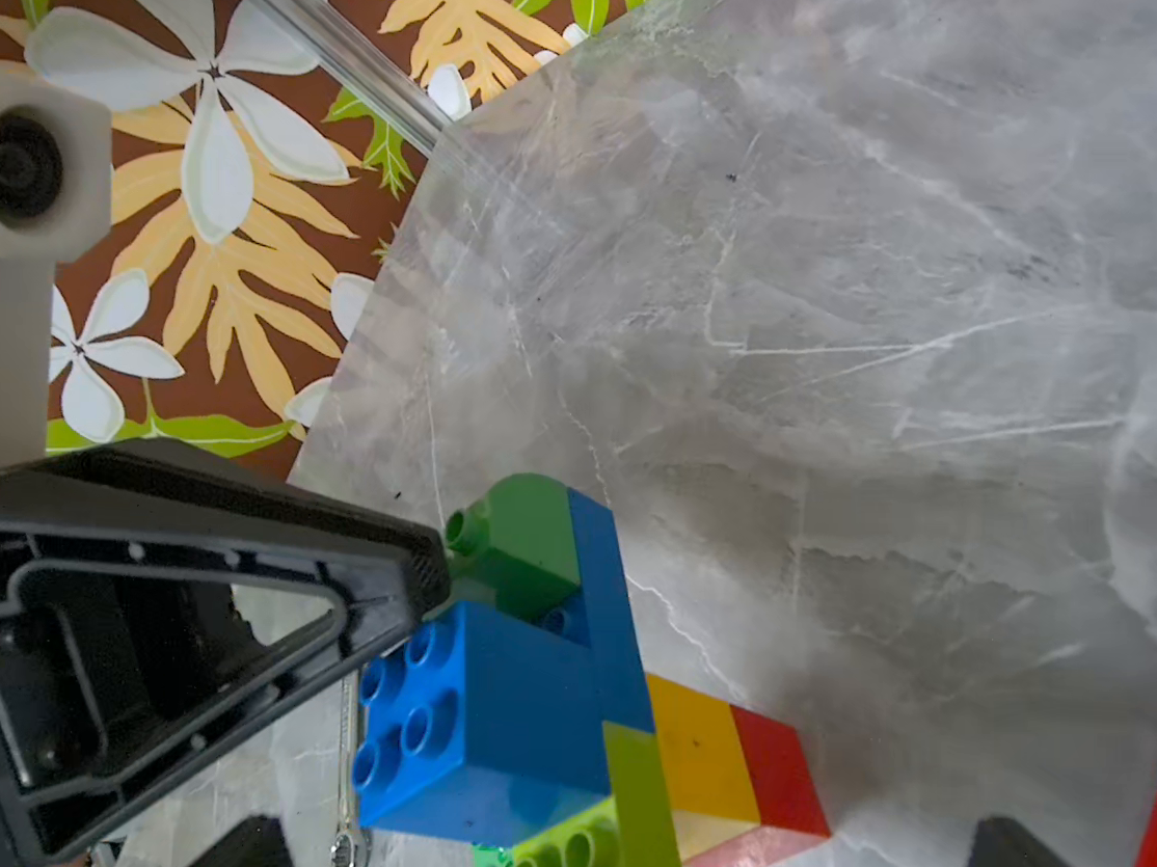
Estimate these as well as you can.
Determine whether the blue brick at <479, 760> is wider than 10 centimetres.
no
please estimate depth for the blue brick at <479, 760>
12.5 centimetres
